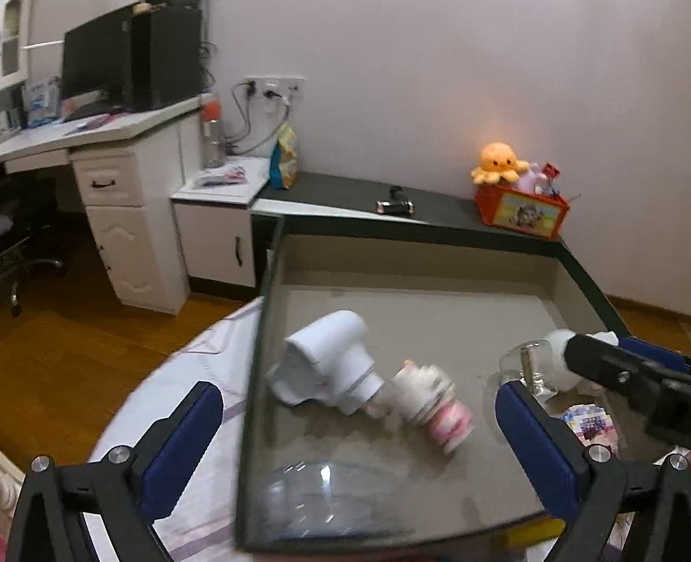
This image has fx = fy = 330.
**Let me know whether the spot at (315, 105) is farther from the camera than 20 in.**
Yes

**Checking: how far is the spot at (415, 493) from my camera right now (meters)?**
0.153 m

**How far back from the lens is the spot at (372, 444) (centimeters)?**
17.7 cm

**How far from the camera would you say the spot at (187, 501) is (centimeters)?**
13.5 cm

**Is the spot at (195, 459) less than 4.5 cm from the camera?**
No

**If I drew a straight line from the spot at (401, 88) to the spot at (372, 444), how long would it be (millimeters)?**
1187 mm

